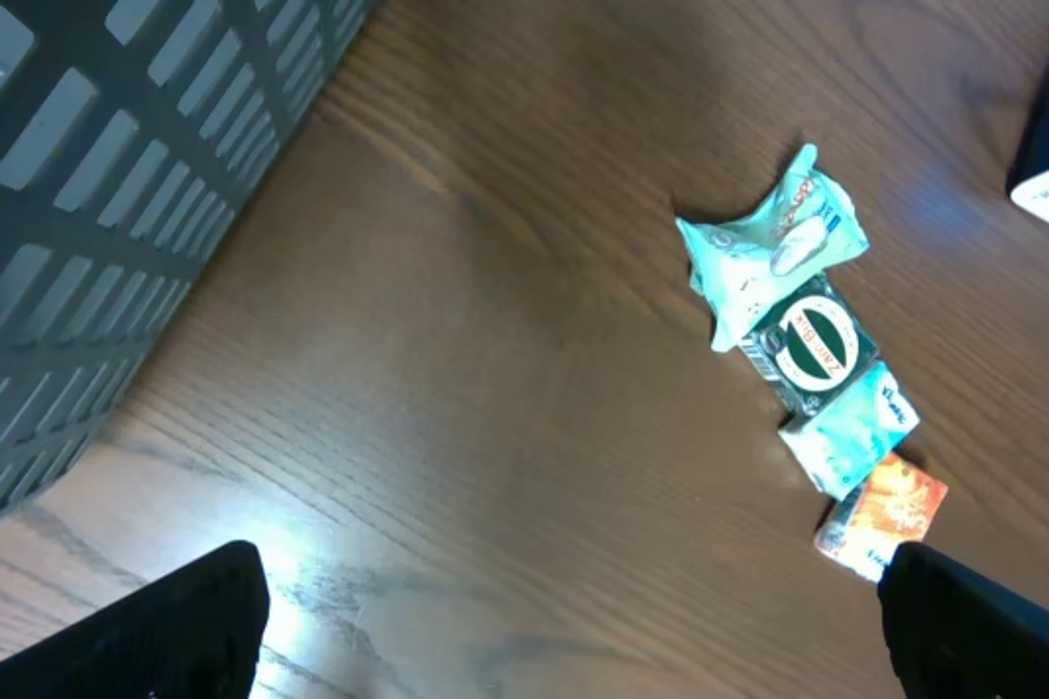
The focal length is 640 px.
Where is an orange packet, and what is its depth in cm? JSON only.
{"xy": [884, 517], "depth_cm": 38.2}
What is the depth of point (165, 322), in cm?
30.1
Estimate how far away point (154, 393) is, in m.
0.314
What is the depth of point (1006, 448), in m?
0.438
